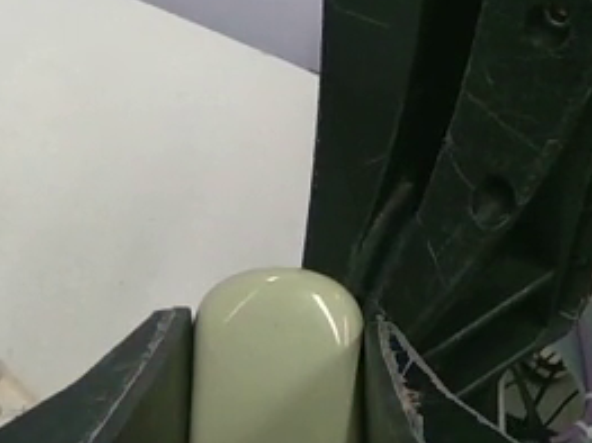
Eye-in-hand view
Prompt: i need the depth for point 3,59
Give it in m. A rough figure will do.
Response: 0.63 metres

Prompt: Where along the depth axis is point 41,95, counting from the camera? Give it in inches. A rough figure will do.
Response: 24 inches

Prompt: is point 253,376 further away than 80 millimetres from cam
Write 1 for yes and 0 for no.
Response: 1

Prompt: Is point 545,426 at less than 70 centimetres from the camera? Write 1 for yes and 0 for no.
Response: 1

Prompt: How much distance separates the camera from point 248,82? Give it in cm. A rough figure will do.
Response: 71 centimetres

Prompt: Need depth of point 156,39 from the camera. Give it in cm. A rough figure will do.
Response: 70 centimetres

